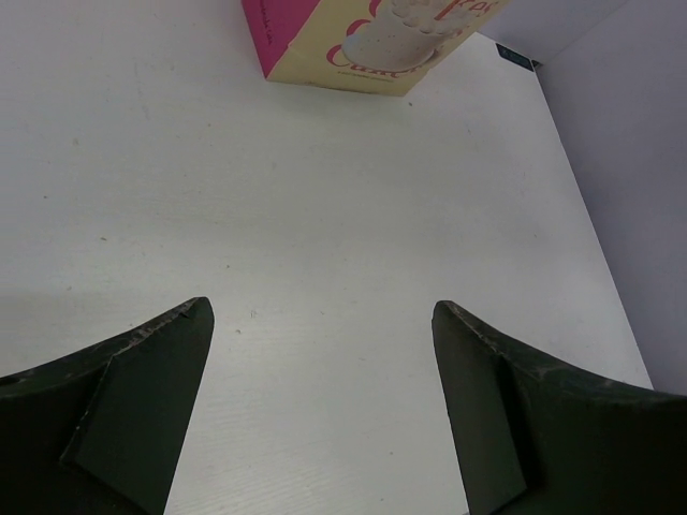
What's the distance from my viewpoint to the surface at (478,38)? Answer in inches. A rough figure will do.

29 in from the camera.

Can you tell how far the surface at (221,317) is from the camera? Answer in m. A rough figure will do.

Around 0.34 m.

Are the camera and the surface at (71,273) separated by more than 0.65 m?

No

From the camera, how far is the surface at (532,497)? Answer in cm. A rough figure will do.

It's roughly 8 cm from the lens.

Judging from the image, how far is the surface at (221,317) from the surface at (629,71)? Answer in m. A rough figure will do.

Roughly 0.83 m.

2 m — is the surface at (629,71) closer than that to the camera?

Yes

